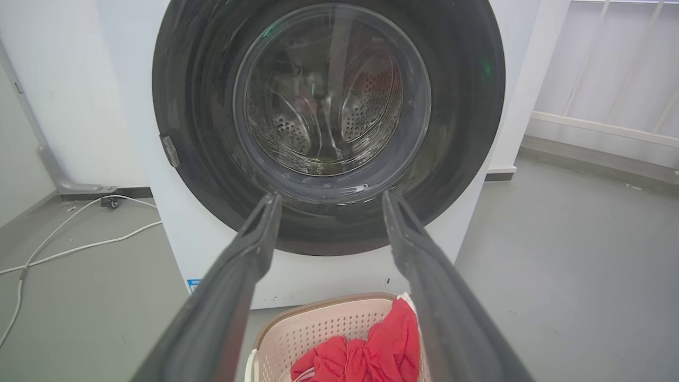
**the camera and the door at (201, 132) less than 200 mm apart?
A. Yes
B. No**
B

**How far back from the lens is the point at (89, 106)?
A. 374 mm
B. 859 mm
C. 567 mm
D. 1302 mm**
B

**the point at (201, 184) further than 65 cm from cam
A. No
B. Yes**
A

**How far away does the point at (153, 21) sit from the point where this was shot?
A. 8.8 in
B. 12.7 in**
B

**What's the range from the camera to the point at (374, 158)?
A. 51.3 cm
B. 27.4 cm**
A

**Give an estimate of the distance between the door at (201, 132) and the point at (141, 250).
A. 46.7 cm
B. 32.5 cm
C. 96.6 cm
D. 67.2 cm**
D

